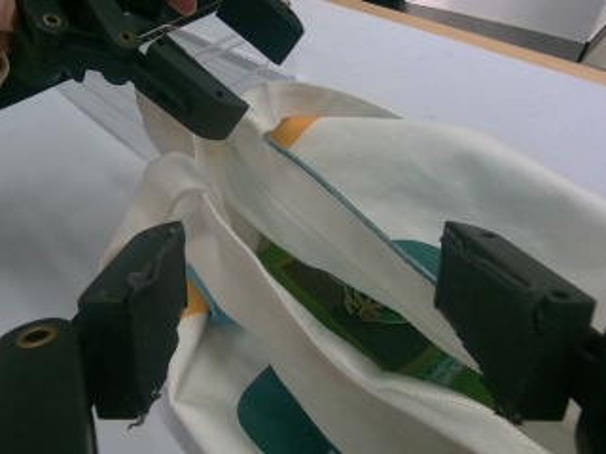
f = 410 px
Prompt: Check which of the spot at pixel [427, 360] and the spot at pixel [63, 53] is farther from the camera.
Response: Farther: the spot at pixel [427, 360]

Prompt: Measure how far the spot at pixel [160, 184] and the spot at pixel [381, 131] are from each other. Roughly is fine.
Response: Looks like 131 mm.

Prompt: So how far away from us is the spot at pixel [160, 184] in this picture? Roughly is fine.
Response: Somewhere near 187 mm.

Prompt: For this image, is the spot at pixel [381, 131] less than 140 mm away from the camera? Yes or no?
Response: no

